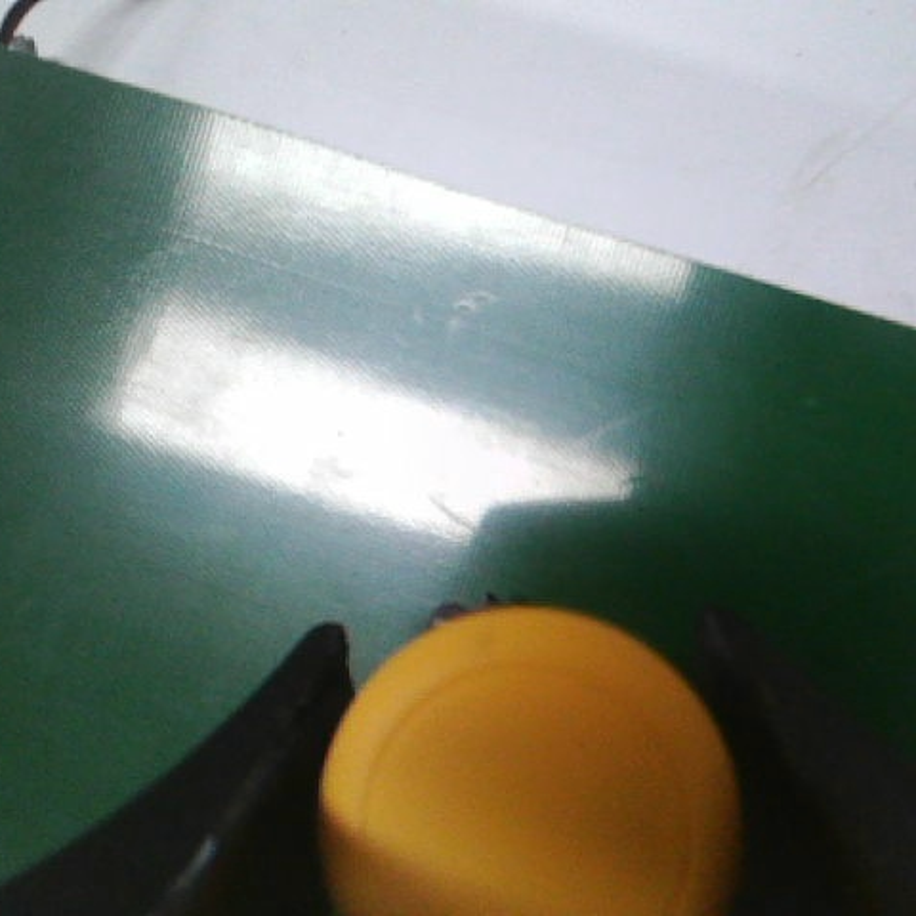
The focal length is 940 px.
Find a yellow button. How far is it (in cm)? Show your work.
Position in the image: (527, 764)
Edge pixels: (327, 761), (729, 761)
Span in pixels = 729 - 327 = 402 px
Actual span ≈ 3.5 cm
Distance from the camera = focal length · actual span / span in pixels = 940 · 3.5 / 402 = 8.2 cm
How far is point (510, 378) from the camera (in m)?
0.16
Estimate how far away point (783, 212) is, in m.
0.24
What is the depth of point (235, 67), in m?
0.25
